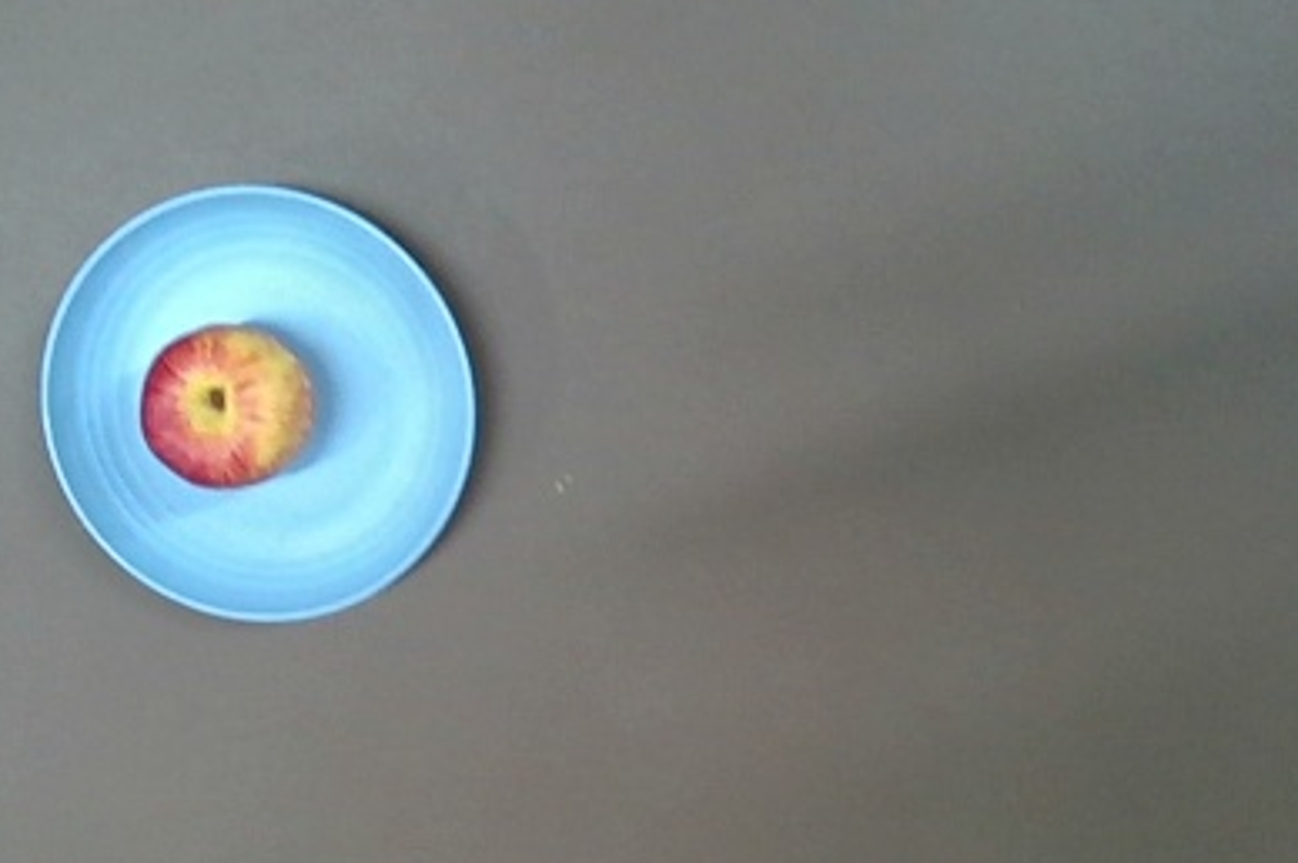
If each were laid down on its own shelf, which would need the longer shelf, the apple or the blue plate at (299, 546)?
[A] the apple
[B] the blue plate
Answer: B
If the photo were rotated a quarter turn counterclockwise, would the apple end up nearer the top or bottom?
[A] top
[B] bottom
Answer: B
